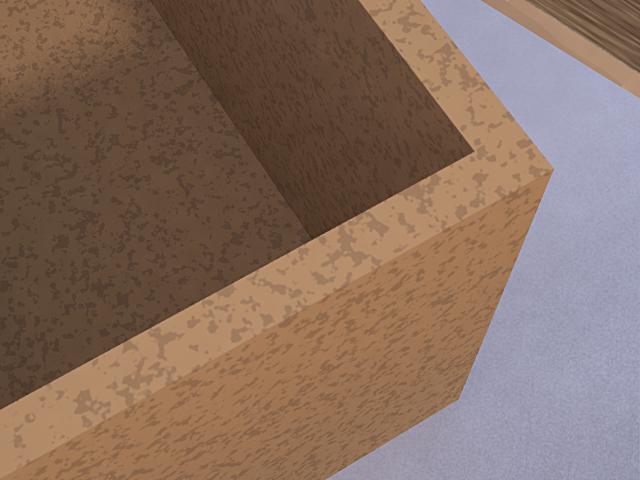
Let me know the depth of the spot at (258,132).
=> 0.314 m
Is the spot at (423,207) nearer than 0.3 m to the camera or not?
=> Yes
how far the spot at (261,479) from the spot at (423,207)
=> 0.092 m
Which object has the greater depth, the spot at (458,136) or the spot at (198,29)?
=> The spot at (198,29)
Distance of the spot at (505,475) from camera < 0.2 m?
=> No
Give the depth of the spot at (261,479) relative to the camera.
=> 0.257 m
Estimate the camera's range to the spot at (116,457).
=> 0.192 m
